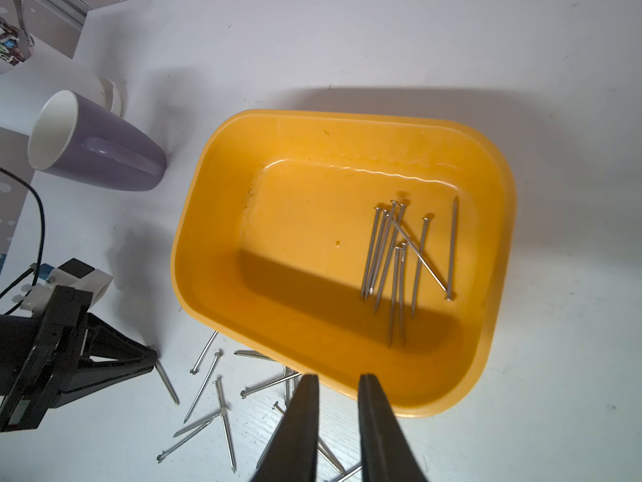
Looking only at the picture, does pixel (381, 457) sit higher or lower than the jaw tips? In the picture, pixel (381, 457) appears lower than the jaw tips.
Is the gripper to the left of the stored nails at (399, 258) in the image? Yes
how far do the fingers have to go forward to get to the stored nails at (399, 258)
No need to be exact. 0.13 m more.
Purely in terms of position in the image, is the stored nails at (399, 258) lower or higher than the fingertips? In the image, the stored nails at (399, 258) appears higher than the fingertips.
